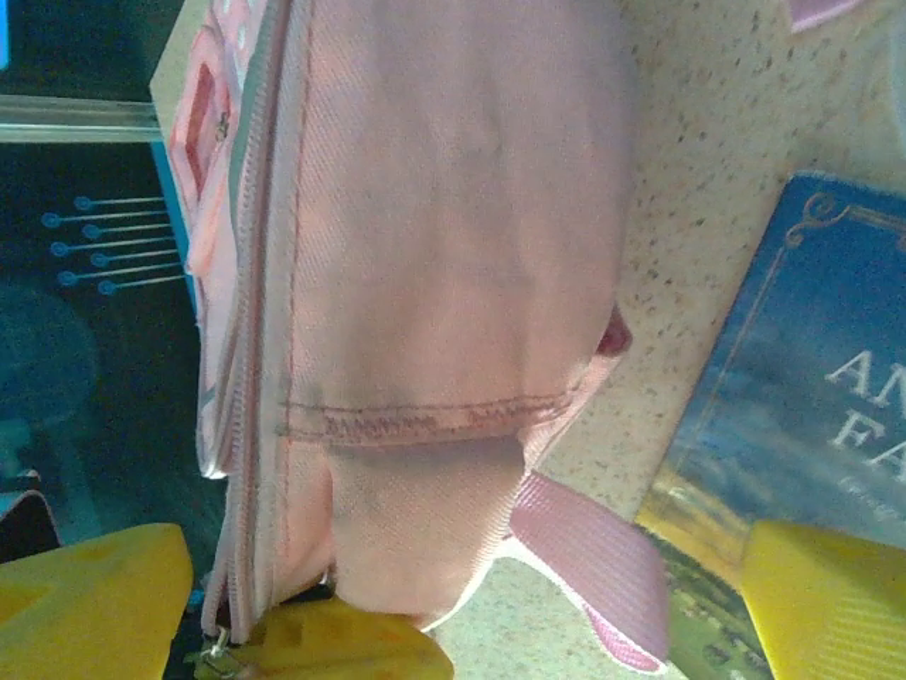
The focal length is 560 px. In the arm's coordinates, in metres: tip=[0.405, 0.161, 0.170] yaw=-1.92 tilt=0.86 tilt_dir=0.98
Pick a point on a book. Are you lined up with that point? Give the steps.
Book: at (790, 432)
Where the gripper would land if lowered vertically: (787, 366)
Gap right in the image: about 0.004 m
Gap up in the image: about -0.023 m
Image right, in the arm's axes = (cos(yaw), sin(yaw)) = (cos(-1.92), sin(-1.92)) = (-0.342, -0.940)
Image up, in the arm's axes = (-sin(yaw), cos(yaw)) = (0.940, -0.342)
Move = gap right * image right + gap up * image up = 0.004 * (-0.342, -0.940) + (-0.023) * (0.940, -0.342) = (-0.023, 0.004) m
Target = tip + move = (0.405, 0.161) + (-0.023, 0.004) = (0.382, 0.165) m
Length of the move = sqrt((-0.023)^2 + 0.004^2) = 0.023 m
Lined up (within 0.02 m)? 0.023 >= 0.02, so no
